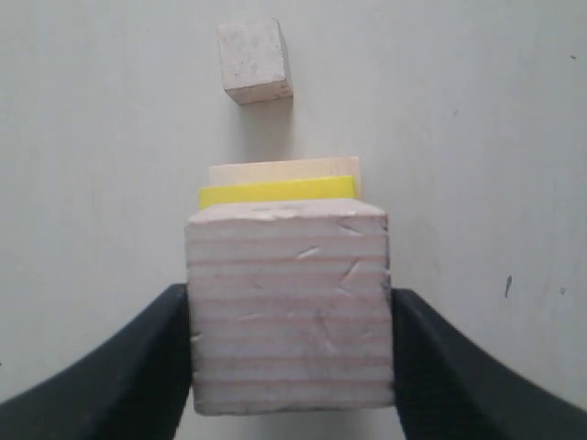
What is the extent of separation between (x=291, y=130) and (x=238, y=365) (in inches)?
9.57

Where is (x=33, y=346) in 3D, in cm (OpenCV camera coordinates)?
(-18.4, 10.4, 32.5)

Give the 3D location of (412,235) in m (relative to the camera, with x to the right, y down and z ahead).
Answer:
(0.079, 0.023, 0.296)

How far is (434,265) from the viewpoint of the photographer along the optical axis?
0.963 feet

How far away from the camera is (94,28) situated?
0.330 metres

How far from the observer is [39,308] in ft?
1.068

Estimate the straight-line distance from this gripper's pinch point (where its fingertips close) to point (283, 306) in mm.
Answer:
15

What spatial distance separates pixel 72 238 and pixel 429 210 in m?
0.249

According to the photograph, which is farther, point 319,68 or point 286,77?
point 319,68

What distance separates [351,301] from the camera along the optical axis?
107 mm

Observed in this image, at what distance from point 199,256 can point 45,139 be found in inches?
10.91

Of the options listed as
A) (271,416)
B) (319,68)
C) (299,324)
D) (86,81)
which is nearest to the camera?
(271,416)

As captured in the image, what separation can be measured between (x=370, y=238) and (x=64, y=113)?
11.69 inches

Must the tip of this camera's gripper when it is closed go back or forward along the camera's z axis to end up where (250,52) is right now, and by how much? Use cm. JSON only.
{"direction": "forward", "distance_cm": 15.5}

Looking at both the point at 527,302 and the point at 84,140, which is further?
the point at 84,140

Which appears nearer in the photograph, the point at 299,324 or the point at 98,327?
the point at 299,324

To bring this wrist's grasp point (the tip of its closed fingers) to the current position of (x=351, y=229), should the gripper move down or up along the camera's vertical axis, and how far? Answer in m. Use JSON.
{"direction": "up", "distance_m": 0.025}

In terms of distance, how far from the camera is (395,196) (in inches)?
11.75

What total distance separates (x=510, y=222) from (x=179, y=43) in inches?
10.00

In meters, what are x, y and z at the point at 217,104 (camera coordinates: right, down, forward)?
(-0.052, -0.067, 0.317)

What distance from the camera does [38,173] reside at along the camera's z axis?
330 millimetres

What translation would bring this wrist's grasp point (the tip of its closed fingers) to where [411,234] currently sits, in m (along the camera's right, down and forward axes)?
(0.077, -0.009, 0.176)

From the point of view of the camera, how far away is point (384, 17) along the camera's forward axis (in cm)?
30.5

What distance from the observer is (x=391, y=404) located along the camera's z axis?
0.068 metres

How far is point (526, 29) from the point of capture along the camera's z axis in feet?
0.961

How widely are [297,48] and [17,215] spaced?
234 mm

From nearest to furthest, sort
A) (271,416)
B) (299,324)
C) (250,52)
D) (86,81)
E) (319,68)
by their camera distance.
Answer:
(271,416)
(299,324)
(250,52)
(319,68)
(86,81)
